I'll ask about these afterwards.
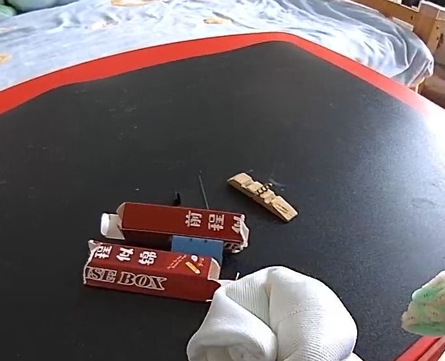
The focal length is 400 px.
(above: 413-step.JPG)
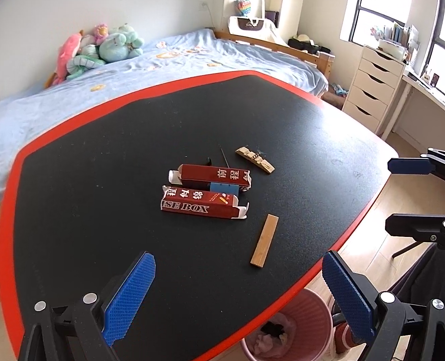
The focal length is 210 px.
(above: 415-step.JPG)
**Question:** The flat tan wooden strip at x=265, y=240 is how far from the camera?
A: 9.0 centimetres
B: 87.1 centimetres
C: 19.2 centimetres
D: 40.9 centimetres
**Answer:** C

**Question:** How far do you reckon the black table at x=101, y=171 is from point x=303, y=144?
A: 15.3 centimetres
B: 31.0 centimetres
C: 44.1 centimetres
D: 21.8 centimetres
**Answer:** B

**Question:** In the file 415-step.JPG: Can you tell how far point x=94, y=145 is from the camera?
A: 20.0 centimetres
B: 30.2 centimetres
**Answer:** B

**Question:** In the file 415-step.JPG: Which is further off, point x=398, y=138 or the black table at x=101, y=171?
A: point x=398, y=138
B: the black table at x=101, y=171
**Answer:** A

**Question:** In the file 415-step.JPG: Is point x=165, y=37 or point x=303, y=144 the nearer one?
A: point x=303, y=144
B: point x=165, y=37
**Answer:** A

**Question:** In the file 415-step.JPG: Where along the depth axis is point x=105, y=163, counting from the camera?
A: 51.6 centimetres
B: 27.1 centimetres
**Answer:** B

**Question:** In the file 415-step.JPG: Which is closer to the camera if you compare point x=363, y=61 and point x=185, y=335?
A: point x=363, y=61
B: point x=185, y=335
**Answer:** B

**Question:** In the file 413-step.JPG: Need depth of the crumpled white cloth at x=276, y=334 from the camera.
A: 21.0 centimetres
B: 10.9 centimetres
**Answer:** B

